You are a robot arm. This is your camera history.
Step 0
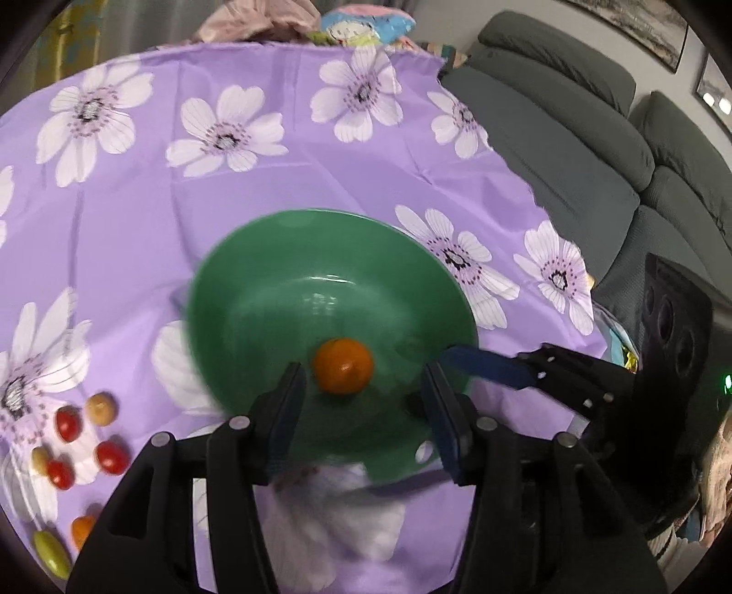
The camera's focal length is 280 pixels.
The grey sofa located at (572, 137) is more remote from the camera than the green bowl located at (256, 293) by 27.9 centimeters.
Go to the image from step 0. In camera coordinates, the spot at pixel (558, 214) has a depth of 50.1 centimeters.
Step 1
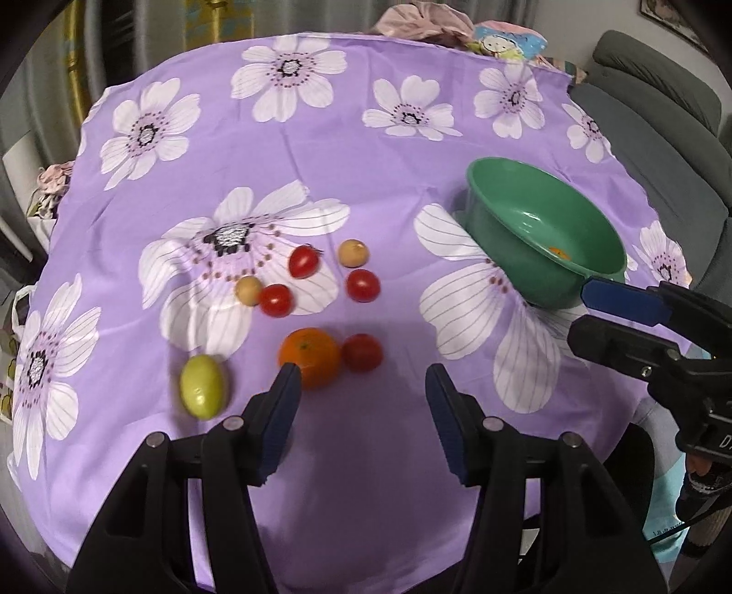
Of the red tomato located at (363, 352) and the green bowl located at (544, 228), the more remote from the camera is the green bowl.
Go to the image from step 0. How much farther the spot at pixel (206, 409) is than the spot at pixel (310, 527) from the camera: 3.6 centimeters.
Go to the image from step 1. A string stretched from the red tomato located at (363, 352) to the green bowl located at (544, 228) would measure 31.2 centimeters.
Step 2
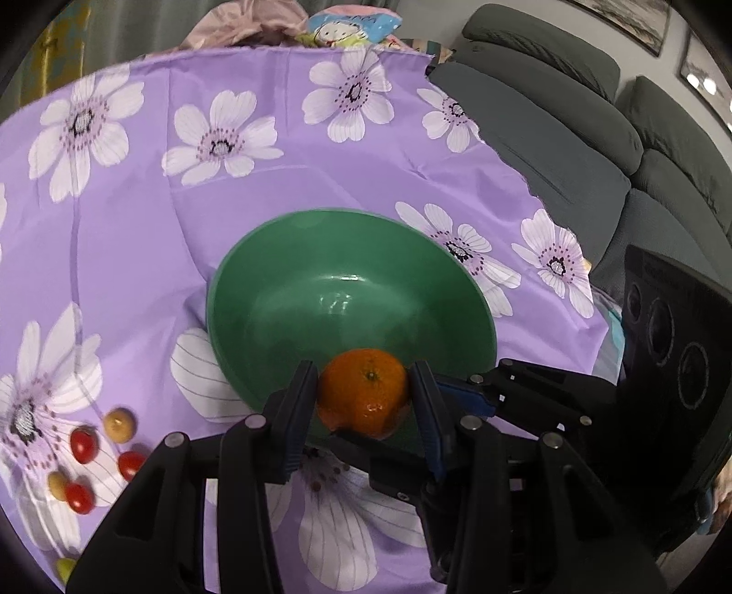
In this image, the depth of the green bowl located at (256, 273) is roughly 21.9 centimeters.
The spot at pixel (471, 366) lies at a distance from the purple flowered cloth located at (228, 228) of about 29.5 centimeters.
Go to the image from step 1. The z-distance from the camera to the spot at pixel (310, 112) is 47.6 centimeters.
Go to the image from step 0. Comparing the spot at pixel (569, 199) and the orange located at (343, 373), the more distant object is the spot at pixel (569, 199).
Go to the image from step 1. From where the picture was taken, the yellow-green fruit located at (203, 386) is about 15.4 centimeters away.
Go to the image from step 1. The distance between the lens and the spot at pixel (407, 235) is 27.8 centimeters.
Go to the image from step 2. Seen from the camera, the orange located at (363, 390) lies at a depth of 10.5 centimeters.
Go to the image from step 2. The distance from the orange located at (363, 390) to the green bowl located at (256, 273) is 15.5 centimeters.
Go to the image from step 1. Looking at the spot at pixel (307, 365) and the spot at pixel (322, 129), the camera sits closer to the spot at pixel (307, 365).
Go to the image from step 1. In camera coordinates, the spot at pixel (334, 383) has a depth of 19.4 centimeters.
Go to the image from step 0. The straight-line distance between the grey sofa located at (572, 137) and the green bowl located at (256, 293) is 83.6 centimeters.
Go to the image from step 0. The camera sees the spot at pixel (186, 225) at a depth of 27.1 centimeters.
